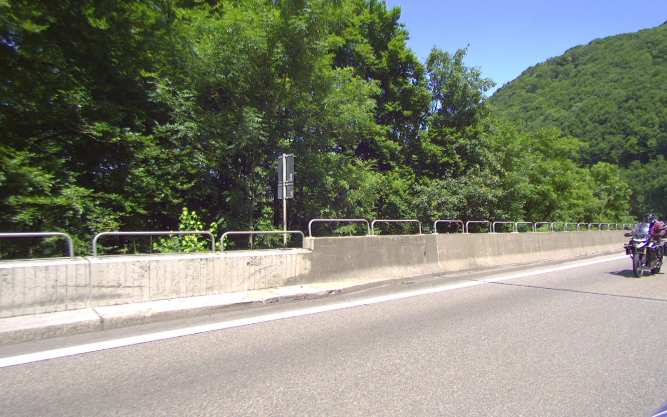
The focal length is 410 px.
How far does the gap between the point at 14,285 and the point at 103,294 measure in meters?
1.12

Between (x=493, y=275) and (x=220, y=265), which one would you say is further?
(x=493, y=275)

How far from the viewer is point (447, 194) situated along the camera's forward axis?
24.0 meters

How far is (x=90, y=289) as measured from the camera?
6.12m

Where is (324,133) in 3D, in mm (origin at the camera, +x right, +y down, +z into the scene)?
(-371, -2792, 16059)

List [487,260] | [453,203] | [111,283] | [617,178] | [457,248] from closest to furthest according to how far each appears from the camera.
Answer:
1. [111,283]
2. [457,248]
3. [487,260]
4. [453,203]
5. [617,178]

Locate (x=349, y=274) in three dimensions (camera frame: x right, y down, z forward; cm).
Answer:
(37, 151, 972)

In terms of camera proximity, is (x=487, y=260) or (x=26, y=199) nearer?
(x=26, y=199)

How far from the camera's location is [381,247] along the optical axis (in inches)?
419

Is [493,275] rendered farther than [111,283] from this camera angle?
Yes

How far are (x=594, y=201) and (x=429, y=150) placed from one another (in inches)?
970

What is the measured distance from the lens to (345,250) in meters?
9.71

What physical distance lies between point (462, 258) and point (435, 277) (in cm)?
229

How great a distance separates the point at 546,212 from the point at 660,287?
2809 cm

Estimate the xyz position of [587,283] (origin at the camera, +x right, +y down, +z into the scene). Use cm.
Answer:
(629, 179, 1021)

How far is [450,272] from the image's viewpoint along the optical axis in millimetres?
12378

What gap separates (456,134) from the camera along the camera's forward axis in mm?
24880

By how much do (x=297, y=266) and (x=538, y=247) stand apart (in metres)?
12.6

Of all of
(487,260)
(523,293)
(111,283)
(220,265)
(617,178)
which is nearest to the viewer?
(111,283)

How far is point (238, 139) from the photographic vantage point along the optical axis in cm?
1196

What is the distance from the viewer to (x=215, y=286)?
7444 mm

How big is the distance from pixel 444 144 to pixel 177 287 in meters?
21.1

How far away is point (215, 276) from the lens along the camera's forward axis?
24.5ft
